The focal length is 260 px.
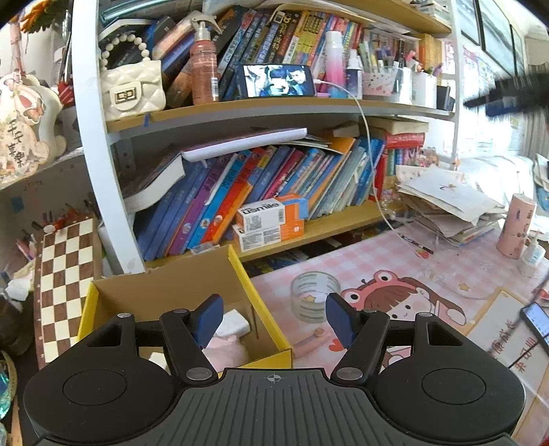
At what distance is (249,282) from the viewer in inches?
12.39

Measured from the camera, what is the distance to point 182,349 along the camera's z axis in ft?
0.231

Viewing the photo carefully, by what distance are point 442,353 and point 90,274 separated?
45.8 cm

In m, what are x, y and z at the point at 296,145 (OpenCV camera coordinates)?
(0.046, -0.201, 0.537)

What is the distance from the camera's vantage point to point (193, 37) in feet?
1.067

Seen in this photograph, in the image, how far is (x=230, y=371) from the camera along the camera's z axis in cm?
6.1

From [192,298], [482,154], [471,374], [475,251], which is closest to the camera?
[471,374]

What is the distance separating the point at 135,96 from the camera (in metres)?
0.298

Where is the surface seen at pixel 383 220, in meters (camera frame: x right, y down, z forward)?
(0.305, -0.048, 0.677)

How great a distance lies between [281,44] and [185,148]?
11.58 inches

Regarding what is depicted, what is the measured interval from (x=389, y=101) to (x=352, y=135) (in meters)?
0.185

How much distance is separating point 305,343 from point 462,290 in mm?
348

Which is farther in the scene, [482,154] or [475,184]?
[482,154]

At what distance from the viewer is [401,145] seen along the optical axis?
2.237ft

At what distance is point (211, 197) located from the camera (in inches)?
19.55

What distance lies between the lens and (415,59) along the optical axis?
435mm

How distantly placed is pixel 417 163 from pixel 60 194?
104.4 cm

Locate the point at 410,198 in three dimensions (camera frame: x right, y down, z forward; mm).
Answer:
(382, -108, 649)

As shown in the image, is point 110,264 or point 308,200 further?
point 308,200

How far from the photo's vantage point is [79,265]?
1.138 feet

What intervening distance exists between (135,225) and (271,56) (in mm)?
437

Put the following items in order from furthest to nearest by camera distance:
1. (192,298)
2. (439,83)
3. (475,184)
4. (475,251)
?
(475,184)
(439,83)
(475,251)
(192,298)

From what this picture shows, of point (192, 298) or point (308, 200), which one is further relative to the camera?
point (308, 200)
